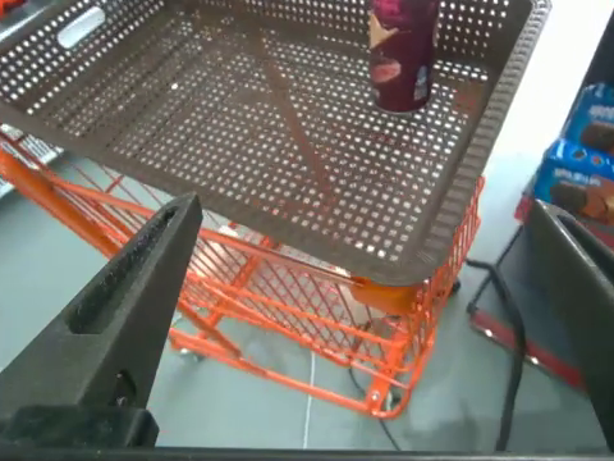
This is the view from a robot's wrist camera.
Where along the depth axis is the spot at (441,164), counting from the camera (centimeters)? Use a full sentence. Looking through the camera, the spot at (441,164) is about 40.2cm away.
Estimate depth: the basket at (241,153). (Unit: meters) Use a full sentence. The basket at (241,153) appears at a camera distance of 0.454m.
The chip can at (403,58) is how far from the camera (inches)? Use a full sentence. Relative to the camera, the chip can at (403,58) sits at a depth of 15.4in.
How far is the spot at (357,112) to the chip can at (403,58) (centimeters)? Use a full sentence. The direct distance between the spot at (357,112) and the chip can at (403,58) works out to 8.3cm.
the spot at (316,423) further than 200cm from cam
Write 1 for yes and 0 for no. 0
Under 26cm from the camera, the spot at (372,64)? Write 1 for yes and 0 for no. 0
